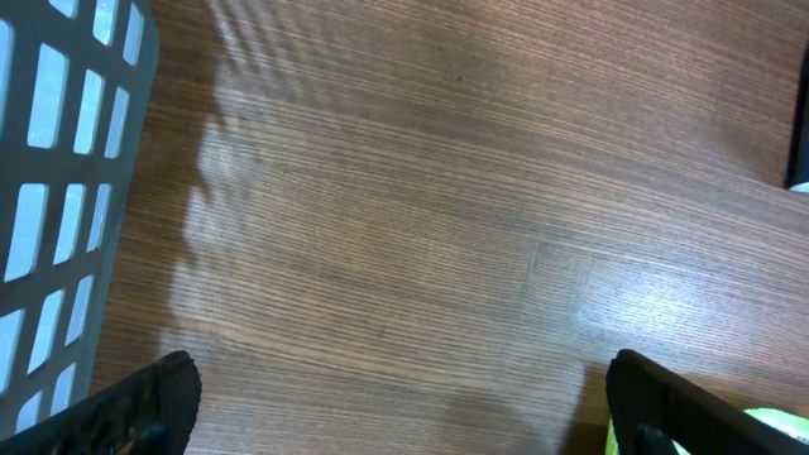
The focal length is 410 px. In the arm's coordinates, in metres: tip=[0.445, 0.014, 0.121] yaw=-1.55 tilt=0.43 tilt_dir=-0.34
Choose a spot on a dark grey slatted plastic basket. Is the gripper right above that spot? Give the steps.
Dark grey slatted plastic basket: pixel (46, 252)
Going straight down, the gripper lands at: (365, 276)
Error right in the image ~ -0.115 m
Error up in the image ~ 0.022 m
Image right, in the arm's axes = (cos(yaw), sin(yaw)) = (cos(-1.55), sin(-1.55)) = (0.021, -1.000)
Image up, in the arm's axes = (-sin(yaw), cos(yaw)) = (1.000, 0.021)
Move = error right * image right + error up * image up = -0.115 * (0.021, -1.000) + 0.022 * (1.000, 0.021) = (0.020, 0.115) m
Goal = tip + move = (0.445, 0.014) + (0.020, 0.115) = (0.465, 0.129) m
Length of the move = sqrt(0.020**2 + 0.115**2) = 0.117 m
Lined up (within 0.02 m)? 0.117 >= 0.02, so no
